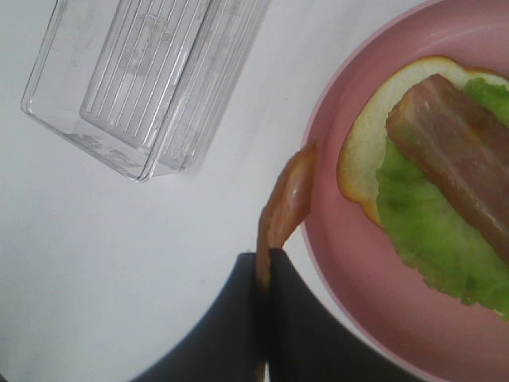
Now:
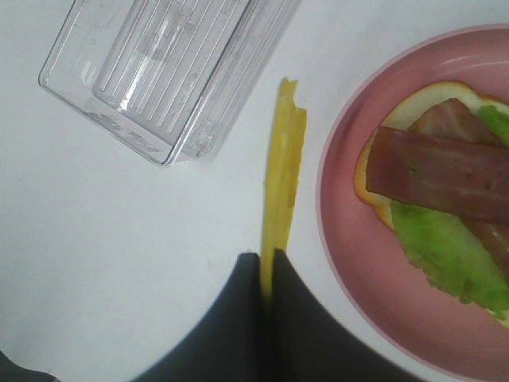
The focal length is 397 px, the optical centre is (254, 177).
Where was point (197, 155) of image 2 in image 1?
[181, 168]
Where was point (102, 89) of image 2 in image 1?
[88, 110]
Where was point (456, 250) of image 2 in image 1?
[455, 245]
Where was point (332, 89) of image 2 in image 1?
[311, 83]
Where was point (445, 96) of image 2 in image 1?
[427, 73]
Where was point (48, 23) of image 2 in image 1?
[37, 52]
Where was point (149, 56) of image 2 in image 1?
[130, 72]
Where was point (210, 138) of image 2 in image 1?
[193, 148]
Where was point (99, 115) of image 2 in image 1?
[80, 136]
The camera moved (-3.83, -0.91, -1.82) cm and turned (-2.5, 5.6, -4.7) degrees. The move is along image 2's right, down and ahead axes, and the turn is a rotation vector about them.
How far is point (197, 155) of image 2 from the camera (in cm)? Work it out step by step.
Match in image 1: (181, 168)
Lens distortion: small
Corrected for the turn = (181, 168) rotated by (2.5, -5.6, 4.7) degrees = (142, 143)
Shift in x = 142 − 197 = -55 px
Pixels from centre = 142 − 254 = -112 px
Depth = (focal length × move right − pixels from centre × move ahead) ÷ shift = (397 × (-3.83) − (-112) × (-1.82)) ÷ (-55) = (-1520.51 − 203.84) ÷ (-55) = -1724.35 ÷ (-55) = 31.4 cm
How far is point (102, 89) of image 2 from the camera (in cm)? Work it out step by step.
Match in image 1: (88, 110)
Lens distortion: small
Corrected for the turn = (88, 110) rotated by (2.5, -5.6, 4.7) degrees = (46, 73)
Shift in x = 46 − 102 = -56 px
Pixels from centre = 46 − 254 = -208 px
Depth = (focal length × move right − pixels from centre × move ahead) ÷ shift = (397 × (-3.83) − (-208) × (-1.82)) ÷ (-56) = (-1520.51 − 378.56) ÷ (-56) = -1899.07 ÷ (-56) = 33.9 cm
